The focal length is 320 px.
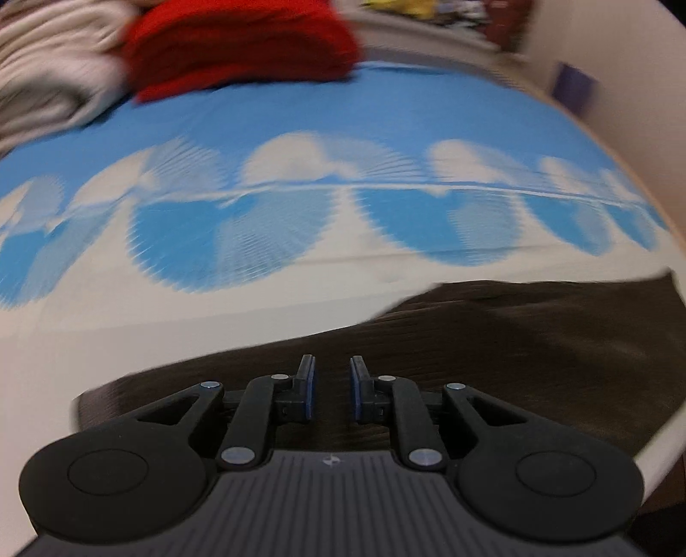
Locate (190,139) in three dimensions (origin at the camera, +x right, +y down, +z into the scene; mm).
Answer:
(-252, -250, 478)

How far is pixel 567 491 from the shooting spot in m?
0.040

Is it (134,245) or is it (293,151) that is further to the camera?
(293,151)

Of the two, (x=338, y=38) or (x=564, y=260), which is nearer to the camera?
(x=564, y=260)

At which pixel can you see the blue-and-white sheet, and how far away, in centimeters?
(343, 124), 54.9 centimeters

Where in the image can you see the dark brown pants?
[536, 343]

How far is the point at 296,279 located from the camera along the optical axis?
31.9cm

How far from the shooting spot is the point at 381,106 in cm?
62.7

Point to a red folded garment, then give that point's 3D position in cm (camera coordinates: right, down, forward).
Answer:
[240,47], at (-21.1, -52.6, 55.2)

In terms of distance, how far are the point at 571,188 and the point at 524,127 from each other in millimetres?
287

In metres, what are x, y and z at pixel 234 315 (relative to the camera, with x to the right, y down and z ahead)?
(-0.093, 0.029, 0.285)

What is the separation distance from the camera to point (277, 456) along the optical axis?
61 millimetres

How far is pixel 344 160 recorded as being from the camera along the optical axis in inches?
18.46

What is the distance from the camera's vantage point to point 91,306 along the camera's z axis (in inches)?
10.55

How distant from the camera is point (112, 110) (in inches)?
22.16

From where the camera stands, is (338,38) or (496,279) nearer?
(496,279)

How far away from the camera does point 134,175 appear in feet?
1.343

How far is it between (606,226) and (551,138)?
0.383 m

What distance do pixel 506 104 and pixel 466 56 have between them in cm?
52.4

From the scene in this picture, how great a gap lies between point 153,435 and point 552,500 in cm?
8.7
